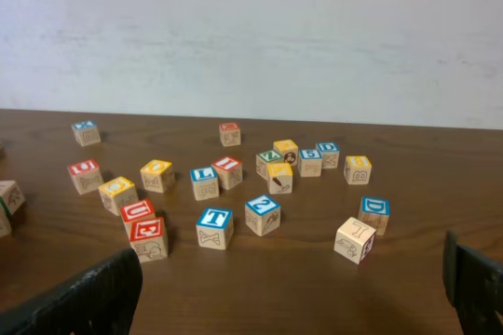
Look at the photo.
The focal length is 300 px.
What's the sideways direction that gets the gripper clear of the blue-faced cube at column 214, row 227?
right
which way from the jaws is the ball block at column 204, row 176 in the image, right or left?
left
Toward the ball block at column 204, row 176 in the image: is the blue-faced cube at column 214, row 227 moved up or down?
up
